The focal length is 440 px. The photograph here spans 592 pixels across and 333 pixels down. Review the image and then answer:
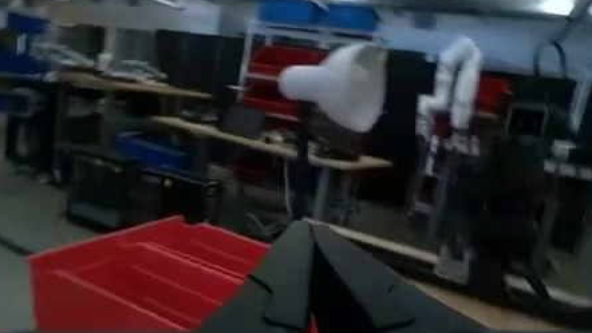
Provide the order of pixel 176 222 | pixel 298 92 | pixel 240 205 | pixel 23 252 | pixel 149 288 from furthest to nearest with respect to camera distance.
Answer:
pixel 240 205
pixel 23 252
pixel 298 92
pixel 176 222
pixel 149 288

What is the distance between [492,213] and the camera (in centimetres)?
67.4

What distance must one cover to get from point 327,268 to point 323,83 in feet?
1.875

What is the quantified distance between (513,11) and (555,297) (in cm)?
364.1

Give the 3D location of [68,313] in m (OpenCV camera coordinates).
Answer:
(-0.182, 0.118, 0.333)

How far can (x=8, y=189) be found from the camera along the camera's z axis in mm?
3329

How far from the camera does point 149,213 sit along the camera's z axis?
2.702m

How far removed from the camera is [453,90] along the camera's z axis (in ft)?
7.983

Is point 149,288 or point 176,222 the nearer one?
point 149,288

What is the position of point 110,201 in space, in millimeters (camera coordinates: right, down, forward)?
(-1241, 233, 2813)

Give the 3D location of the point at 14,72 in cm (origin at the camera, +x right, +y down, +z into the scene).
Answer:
(-250.1, -83.1, 365.9)

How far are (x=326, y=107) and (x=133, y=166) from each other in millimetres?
2388

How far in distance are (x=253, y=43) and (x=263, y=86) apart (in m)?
0.541

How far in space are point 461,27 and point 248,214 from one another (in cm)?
245.8

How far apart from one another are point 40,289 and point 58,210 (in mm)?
3150

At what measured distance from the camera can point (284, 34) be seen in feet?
12.232

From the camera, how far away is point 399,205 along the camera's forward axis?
3.946 metres

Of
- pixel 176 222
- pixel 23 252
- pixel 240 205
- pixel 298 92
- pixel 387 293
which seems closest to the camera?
pixel 387 293

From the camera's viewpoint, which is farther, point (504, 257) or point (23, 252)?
point (23, 252)

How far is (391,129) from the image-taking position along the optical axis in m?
3.670

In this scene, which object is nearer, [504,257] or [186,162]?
[504,257]

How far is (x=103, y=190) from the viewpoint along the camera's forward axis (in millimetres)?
2828

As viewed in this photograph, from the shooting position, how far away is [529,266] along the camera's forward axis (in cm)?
70.5
